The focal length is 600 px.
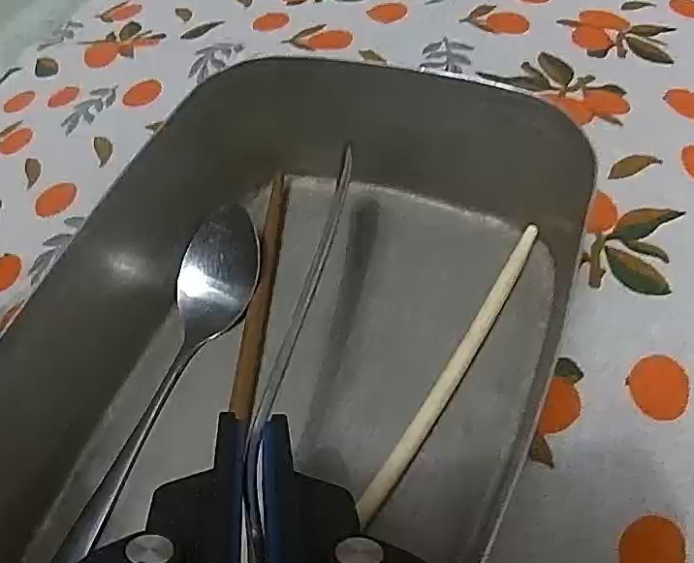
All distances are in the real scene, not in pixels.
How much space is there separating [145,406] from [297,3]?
24.2 centimetres

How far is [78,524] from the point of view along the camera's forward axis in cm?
15.2

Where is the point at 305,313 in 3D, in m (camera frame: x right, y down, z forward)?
(-0.013, 0.010, 0.187)

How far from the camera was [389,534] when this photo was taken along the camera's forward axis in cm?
14.4

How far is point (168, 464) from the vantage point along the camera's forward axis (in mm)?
162

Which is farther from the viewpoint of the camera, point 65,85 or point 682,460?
point 65,85

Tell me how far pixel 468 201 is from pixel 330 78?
0.06 meters

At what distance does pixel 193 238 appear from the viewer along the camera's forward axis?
0.628ft

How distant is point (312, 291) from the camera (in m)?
0.19

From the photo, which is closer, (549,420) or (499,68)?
(549,420)

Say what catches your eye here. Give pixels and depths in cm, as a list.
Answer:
- steel tray (563,176): 16.1 cm
- pale chopstick (457,360): 17.0 cm
- metal spoon (215,273): 18.2 cm
- orange-print tablecloth (689,99): 23.0 cm
- brown chopstick (258,302): 18.8 cm

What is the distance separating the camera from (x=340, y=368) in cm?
17.4

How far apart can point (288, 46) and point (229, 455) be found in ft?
0.76

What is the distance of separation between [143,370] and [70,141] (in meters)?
0.15

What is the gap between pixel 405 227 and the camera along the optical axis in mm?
202

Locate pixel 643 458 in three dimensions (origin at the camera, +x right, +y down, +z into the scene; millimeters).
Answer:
(85, 48, 148)

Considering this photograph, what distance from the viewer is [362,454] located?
0.16 metres

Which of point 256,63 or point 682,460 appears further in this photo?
point 256,63
